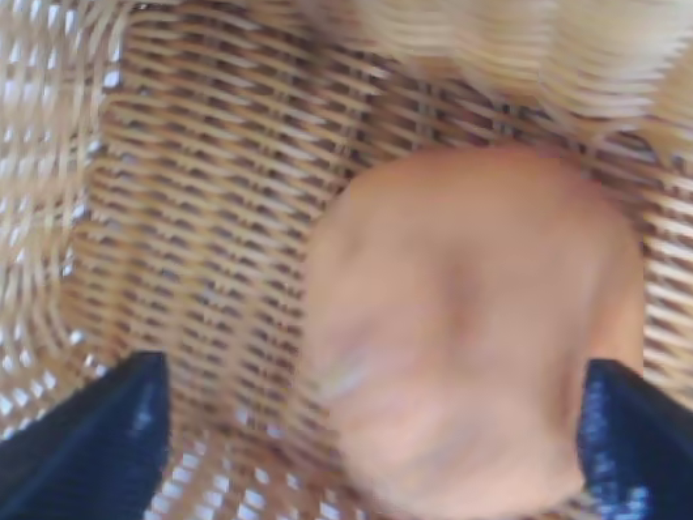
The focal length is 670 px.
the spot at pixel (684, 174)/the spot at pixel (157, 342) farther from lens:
The spot at pixel (157, 342)
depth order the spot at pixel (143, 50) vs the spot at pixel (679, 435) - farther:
The spot at pixel (143, 50)
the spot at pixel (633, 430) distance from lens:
10.1 cm
